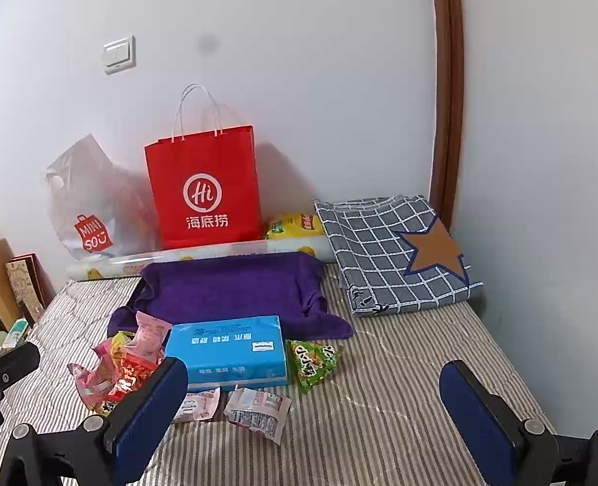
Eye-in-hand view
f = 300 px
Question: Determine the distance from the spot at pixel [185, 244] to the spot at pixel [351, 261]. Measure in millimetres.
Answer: Around 374 mm.

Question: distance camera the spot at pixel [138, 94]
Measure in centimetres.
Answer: Around 59.3 cm.

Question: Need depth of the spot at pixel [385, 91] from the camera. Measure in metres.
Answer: Around 0.645 m.

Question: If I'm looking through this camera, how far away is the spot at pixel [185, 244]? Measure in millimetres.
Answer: Around 650 mm.

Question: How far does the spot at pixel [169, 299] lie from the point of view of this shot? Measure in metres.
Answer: Around 0.525 m.

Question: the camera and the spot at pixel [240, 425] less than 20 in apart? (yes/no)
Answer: Yes.

